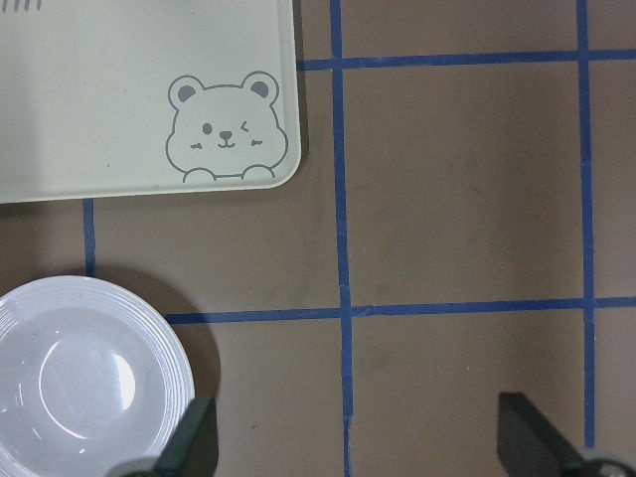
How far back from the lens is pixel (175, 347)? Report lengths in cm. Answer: ~42.6 cm
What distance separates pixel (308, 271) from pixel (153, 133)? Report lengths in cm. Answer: ~19.9 cm
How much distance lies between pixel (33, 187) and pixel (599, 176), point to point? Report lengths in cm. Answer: ~54.8 cm
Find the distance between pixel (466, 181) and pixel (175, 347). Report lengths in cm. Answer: ~31.7 cm
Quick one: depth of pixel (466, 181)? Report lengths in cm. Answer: ~44.8 cm
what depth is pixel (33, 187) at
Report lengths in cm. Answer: ~44.4 cm
